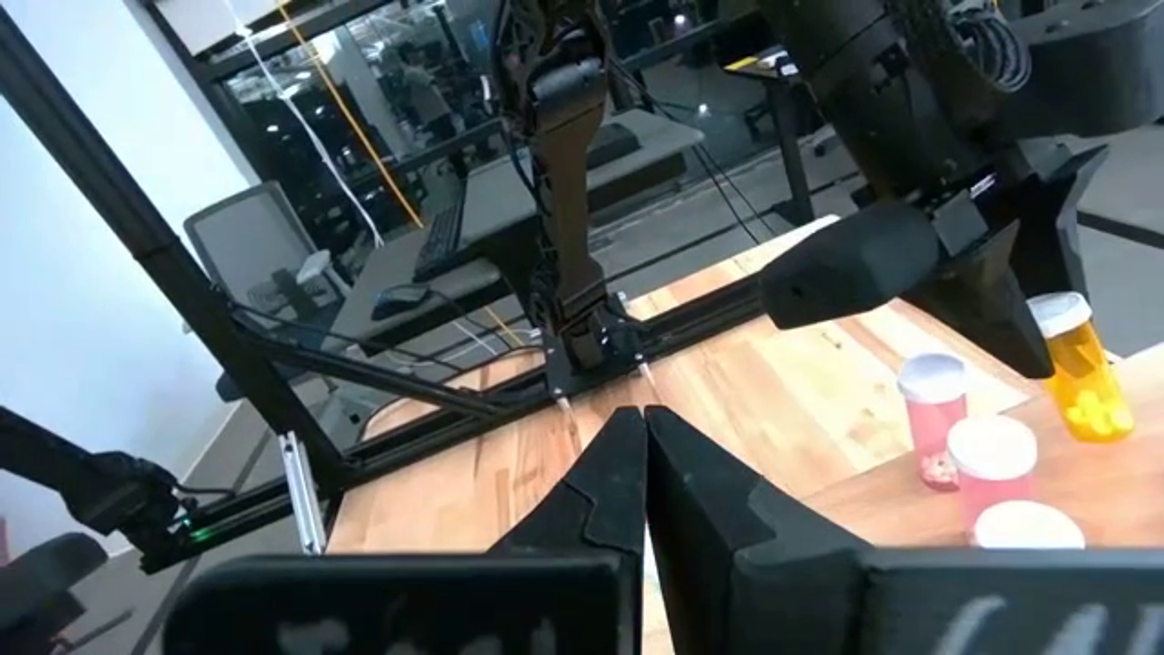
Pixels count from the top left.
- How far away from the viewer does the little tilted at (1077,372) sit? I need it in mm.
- Looks like 262 millimeters.
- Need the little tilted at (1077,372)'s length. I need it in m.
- around 0.068 meters
